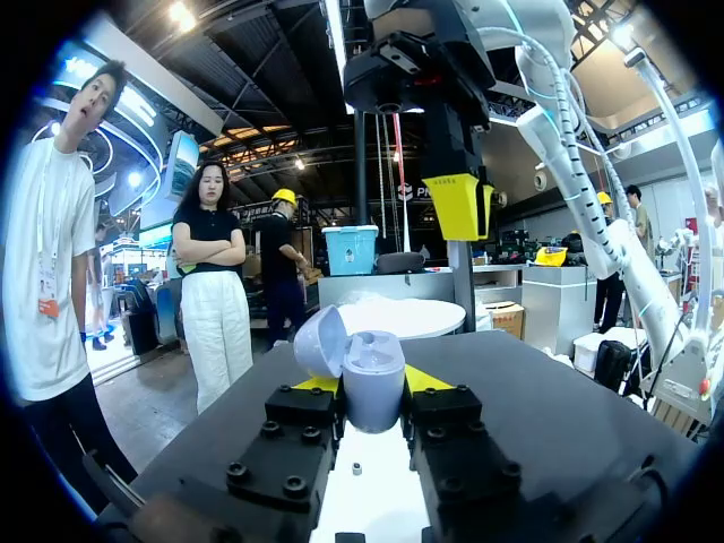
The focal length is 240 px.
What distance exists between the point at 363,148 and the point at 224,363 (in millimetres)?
2541

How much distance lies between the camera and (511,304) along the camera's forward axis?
2264mm

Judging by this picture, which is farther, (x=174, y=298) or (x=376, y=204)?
(x=376, y=204)

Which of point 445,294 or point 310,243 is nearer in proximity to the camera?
point 445,294

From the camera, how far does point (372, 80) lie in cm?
11.7

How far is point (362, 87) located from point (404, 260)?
1.280 metres

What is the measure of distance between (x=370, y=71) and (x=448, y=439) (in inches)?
7.58

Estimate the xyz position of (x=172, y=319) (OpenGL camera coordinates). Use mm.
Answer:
(-2413, -516, -2081)

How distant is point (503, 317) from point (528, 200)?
410.4cm

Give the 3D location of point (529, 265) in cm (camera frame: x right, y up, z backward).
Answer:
(154.7, 11.3, -198.2)

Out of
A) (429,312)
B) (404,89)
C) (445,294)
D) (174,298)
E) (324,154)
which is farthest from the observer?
(324,154)

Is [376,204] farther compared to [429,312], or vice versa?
[376,204]

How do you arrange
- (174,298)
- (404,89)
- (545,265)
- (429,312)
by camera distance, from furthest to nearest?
(174,298) → (545,265) → (429,312) → (404,89)

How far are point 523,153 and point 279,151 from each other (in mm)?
5866

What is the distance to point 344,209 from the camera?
6245 mm

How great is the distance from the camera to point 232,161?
5.309 meters

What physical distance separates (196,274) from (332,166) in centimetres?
601.6

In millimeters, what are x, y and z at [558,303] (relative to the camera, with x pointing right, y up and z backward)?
(1554, -226, -1548)

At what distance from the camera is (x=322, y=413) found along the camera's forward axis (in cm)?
7.2

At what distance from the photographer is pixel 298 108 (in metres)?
3.825

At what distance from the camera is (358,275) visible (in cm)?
145.2

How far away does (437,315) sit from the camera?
99.7 cm

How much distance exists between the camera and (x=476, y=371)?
413mm
